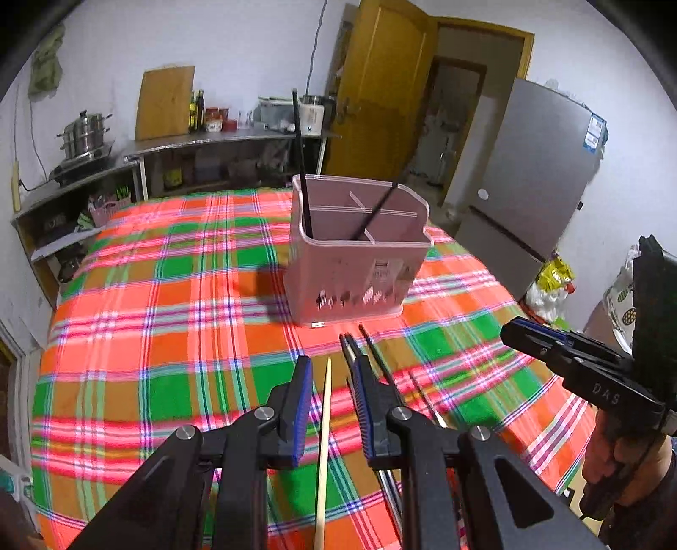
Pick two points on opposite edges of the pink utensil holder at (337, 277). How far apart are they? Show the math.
Actual size ≈ 17.2 cm
Opposite edges: (352, 320), (365, 179)
Apparent size = √((365 - 352)² + (320 - 179)²) = 142 px
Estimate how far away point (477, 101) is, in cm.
199.5
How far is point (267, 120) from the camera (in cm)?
129.4
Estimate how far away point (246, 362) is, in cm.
24.2
